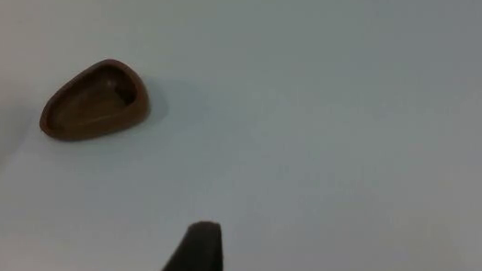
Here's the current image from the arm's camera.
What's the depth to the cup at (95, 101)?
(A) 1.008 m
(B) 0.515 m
B
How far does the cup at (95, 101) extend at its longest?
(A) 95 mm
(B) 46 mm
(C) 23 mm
A
